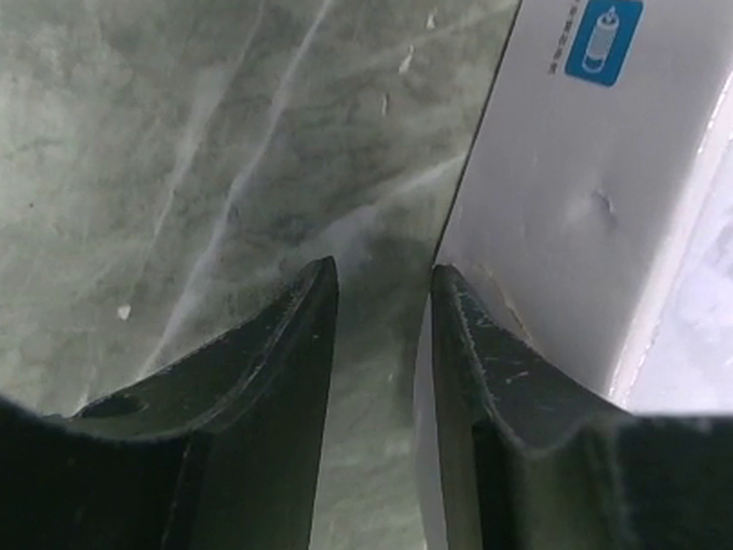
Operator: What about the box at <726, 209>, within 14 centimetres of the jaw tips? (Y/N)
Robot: Y.
